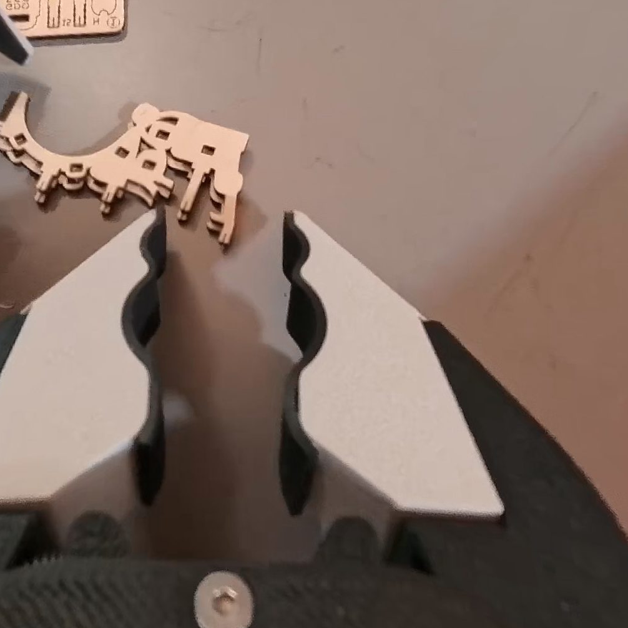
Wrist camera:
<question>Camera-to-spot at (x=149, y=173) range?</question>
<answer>15.4 cm.</answer>
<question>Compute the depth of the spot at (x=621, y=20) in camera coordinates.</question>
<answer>20.0 cm.</answer>
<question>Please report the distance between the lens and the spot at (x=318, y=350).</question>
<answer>9.7 cm.</answer>
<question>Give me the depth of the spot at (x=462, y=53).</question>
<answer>18.7 cm.</answer>
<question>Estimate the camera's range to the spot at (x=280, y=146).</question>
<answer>16.9 cm.</answer>
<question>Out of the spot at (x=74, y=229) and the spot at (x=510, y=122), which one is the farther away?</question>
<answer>The spot at (x=510, y=122).</answer>
